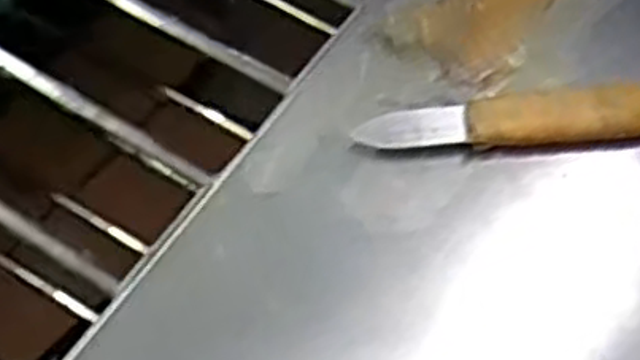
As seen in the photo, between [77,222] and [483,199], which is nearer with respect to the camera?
[483,199]

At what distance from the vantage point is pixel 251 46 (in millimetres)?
1371

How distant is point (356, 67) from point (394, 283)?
0.417 ft

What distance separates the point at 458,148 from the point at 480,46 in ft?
0.204

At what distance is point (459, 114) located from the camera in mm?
476

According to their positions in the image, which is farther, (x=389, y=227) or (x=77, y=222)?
(x=77, y=222)

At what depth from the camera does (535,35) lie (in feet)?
1.655

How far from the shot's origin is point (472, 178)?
0.468 metres

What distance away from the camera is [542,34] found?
0.504 meters

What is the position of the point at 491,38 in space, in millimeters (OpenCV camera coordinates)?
(89, -74, 509)

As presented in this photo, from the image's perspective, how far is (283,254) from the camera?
463mm

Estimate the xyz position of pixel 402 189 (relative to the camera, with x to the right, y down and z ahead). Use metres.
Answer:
(0.040, 0.005, 0.472)

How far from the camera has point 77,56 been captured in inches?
44.21

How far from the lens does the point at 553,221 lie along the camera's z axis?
1.460 ft

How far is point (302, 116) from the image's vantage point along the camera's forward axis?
50.7cm

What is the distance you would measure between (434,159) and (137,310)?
0.155 meters

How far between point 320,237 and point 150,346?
0.290 feet

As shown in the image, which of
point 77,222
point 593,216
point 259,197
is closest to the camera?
point 593,216

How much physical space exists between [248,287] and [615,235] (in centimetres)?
16.8

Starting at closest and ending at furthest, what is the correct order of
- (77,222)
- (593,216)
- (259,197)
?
(593,216)
(259,197)
(77,222)

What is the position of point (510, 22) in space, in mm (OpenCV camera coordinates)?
(100, -83, 512)

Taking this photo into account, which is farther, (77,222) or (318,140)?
(77,222)

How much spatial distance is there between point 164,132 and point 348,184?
0.730 m
